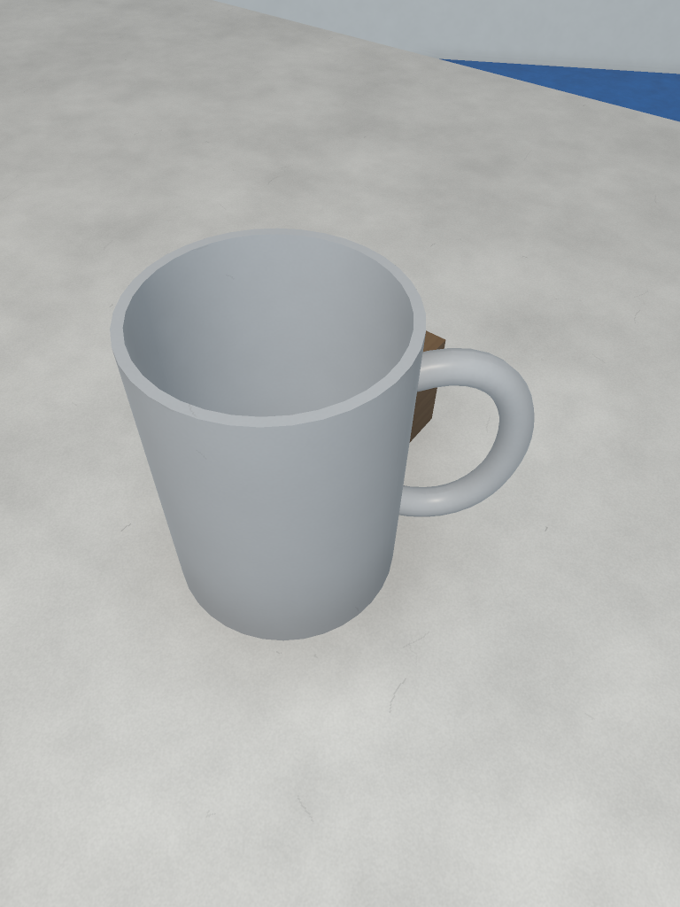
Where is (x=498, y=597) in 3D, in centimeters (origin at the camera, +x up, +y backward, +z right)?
(-4.9, -22.7, 5.4)

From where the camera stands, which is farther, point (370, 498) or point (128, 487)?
point (128, 487)

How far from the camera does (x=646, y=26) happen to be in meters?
2.712

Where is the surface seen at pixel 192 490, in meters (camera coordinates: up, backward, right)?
(-0.009, -0.162, -0.036)

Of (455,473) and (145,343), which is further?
(455,473)

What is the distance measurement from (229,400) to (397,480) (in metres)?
0.072

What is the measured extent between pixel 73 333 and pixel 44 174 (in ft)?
0.532

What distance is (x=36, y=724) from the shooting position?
0.197 meters

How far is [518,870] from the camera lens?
0.574 feet

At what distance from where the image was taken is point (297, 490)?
155 mm

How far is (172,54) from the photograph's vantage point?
0.542 m

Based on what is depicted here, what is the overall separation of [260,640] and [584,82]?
3.166m

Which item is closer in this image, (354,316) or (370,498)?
(370,498)

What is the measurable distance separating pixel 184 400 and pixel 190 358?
0.015m

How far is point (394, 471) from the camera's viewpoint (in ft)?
0.582

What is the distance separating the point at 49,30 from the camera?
0.572 metres

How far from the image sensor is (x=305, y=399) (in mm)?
234

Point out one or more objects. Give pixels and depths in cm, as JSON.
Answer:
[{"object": "mug", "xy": [306, 480], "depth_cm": 15.4}]
